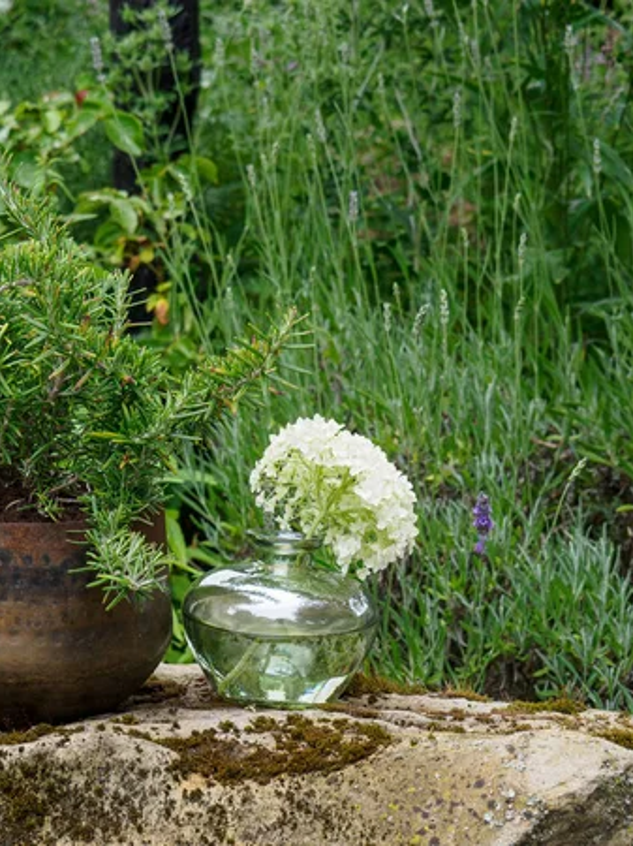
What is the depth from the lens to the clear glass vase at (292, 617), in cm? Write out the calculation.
Edges: (183, 617), (377, 617)
Actual size parallel to the image plane ≈ 28.1 cm
Size in pixels = 377 - 183 = 194 px
Focal length ≈ 1460 px
Depth = focal length · actual size / size in pixels = 1460 · 28.1 / 194 = 211.5 cm
